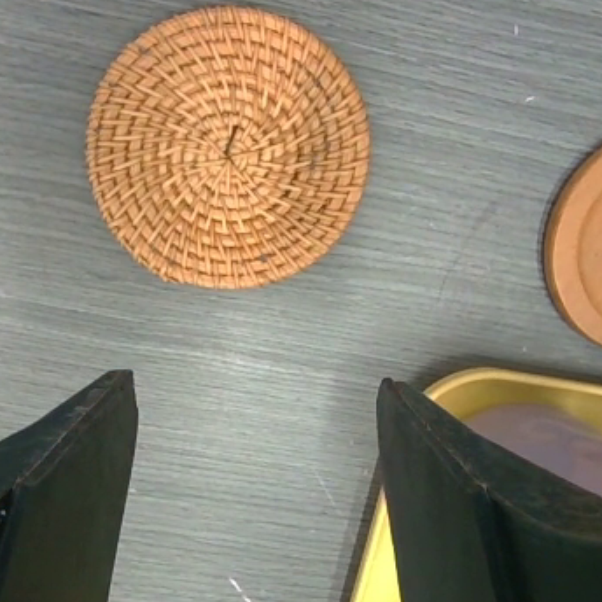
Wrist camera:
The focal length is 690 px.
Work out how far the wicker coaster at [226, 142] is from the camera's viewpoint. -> About 23.9 cm
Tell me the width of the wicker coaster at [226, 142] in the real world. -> About 9.7 cm
